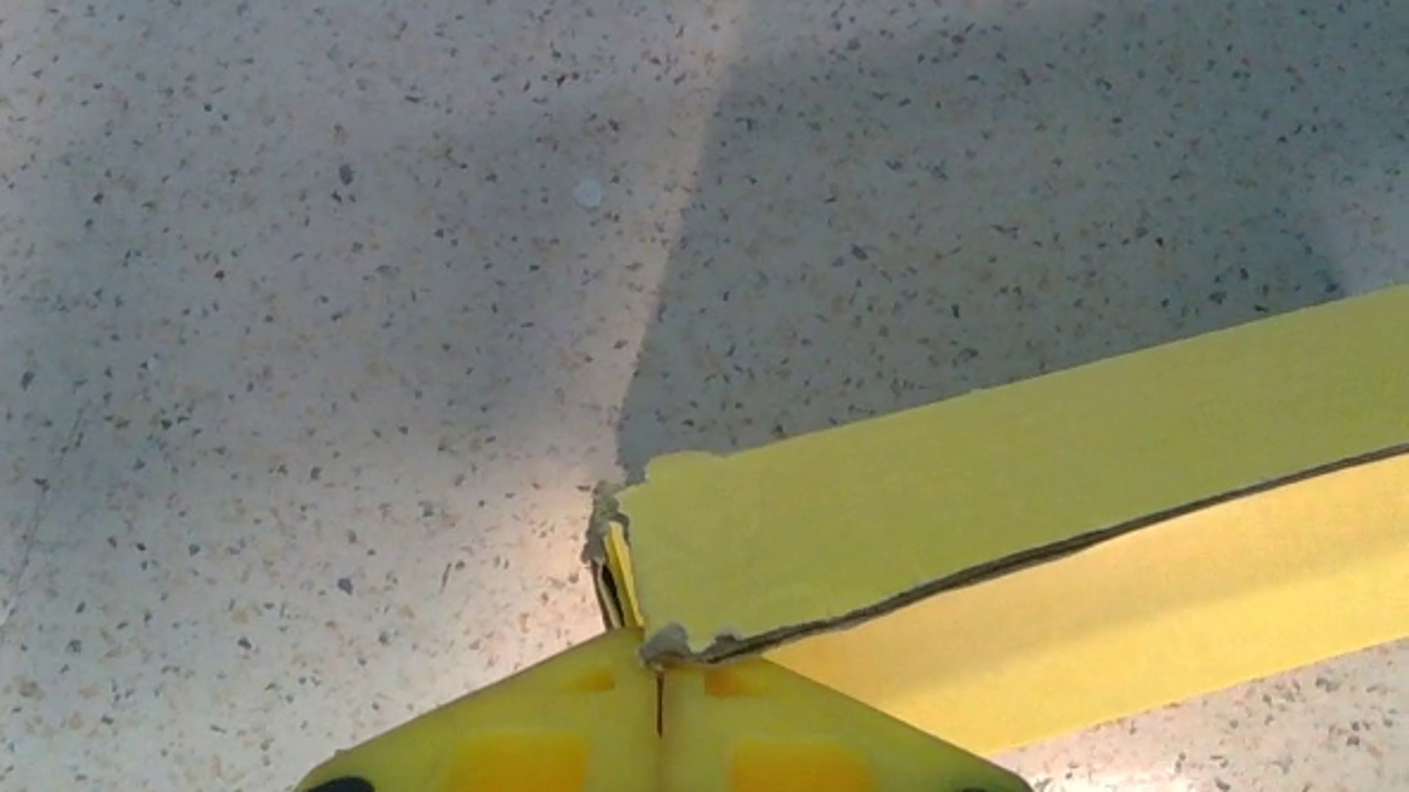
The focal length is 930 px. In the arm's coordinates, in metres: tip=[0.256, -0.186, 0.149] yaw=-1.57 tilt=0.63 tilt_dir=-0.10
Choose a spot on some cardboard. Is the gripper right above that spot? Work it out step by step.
Cardboard: pixel (978, 551)
Going straight down, the gripper lands at: (625, 570)
Gap right in the image ≈ 0.029 m
Gap up in the image ≈ 0.015 m
Image right, in the arm's axes = (cos(yaw), sin(yaw)) = (cos(-1.57), sin(-1.57)) = (0.001, -1.000)
Image up, in the arm's axes = (-sin(yaw), cos(yaw)) = (1.000, 0.001)
Move = gap right × image right + gap up × image up = 0.029 × (0.001, -1.000) + 0.015 × (1.000, 0.001) = (0.015, -0.029) m
Goal = tip + move = (0.256, -0.186) + (0.015, -0.029) = (0.271, -0.215) m
Length of the move = √(0.015² + (-0.029)²) = 0.033 m
Lined up (within 0.02 m)? 0.033 ≥ 0.02, so no
